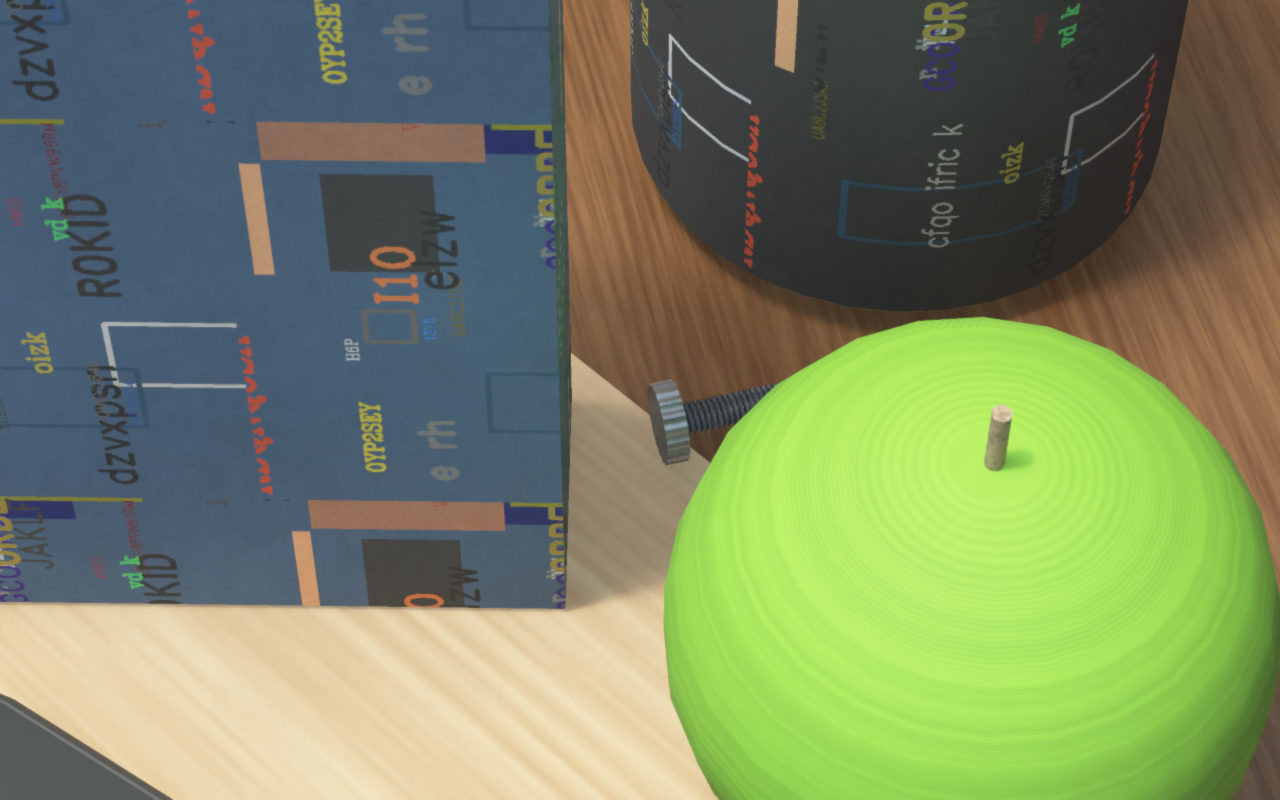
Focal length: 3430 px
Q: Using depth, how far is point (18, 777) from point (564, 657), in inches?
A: About 3.0 inches.
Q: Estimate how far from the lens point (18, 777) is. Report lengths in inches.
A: About 17.9 inches.
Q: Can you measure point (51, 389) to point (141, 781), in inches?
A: About 2.2 inches.
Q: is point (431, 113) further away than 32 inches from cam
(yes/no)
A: No.
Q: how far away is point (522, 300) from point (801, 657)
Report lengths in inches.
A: About 2.2 inches.
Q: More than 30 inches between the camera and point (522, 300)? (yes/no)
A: No.
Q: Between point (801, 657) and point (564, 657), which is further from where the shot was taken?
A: Point (564, 657).
